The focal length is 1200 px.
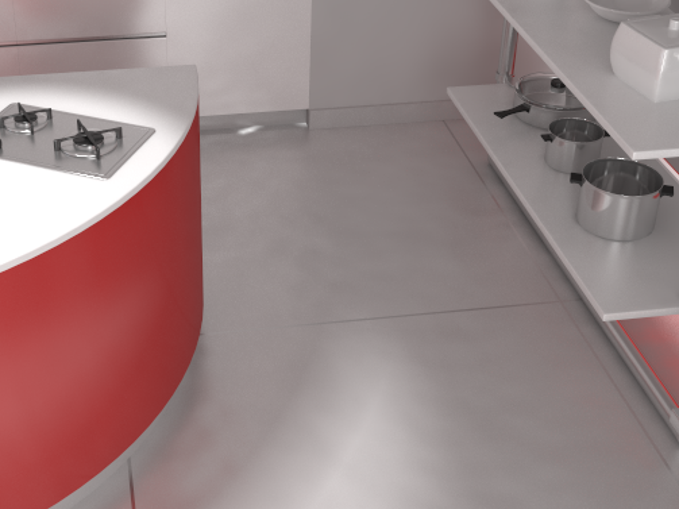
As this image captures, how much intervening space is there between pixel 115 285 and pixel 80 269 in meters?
0.17

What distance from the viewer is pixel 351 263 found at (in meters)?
4.29

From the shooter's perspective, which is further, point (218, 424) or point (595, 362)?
point (595, 362)

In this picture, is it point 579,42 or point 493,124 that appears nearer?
point 579,42

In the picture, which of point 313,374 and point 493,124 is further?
point 493,124

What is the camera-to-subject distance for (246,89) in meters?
5.00

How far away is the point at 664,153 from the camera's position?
314cm

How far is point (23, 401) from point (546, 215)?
177 cm

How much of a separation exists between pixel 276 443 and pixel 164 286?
0.59 meters

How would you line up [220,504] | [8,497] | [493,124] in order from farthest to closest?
[493,124]
[220,504]
[8,497]

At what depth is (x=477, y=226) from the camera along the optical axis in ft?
14.9

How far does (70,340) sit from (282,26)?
231 cm

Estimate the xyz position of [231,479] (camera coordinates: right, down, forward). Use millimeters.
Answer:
(-303, 626, 3367)

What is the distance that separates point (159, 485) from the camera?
333 centimetres

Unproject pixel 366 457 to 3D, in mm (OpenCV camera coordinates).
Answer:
(73, 574, 3473)

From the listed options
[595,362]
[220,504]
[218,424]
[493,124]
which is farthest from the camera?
[493,124]

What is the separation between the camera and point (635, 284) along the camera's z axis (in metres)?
3.53

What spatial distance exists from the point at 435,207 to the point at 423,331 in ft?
2.62

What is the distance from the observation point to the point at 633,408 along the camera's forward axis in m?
3.71

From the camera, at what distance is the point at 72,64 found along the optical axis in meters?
4.76

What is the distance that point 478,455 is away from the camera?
3502 millimetres

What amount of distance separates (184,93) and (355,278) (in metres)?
1.10

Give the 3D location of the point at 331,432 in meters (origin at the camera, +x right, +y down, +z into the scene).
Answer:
(-0.03, 0.52, 3.55)
